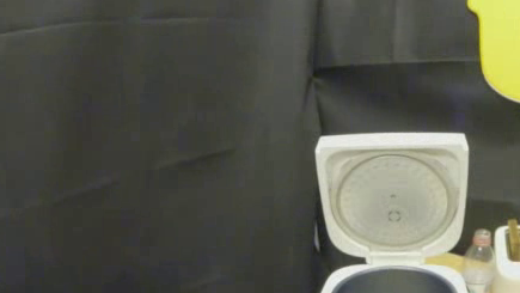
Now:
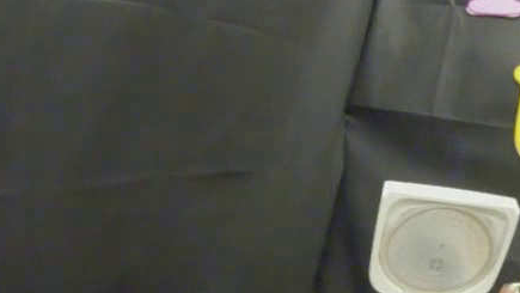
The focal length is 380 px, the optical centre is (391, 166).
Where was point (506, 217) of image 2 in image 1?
[454, 155]
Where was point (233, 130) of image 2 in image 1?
[196, 116]
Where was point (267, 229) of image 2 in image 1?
[254, 204]
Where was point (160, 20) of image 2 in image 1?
[100, 32]
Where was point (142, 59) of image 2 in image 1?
[92, 70]
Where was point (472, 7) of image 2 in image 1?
out of view
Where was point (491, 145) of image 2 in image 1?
[461, 81]
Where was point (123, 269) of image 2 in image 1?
[120, 264]
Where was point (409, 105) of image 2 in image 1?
[372, 58]
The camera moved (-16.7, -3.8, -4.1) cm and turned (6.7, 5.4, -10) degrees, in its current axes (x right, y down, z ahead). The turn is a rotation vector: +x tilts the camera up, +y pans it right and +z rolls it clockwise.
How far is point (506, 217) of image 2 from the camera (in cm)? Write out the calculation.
In image 1: (454, 155)
Lens distortion: too large to triangulate
Depth: about 66.7 cm
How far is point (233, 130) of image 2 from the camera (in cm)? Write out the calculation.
In image 1: (196, 116)
Lens distortion: too large to triangulate
Depth: about 90.5 cm
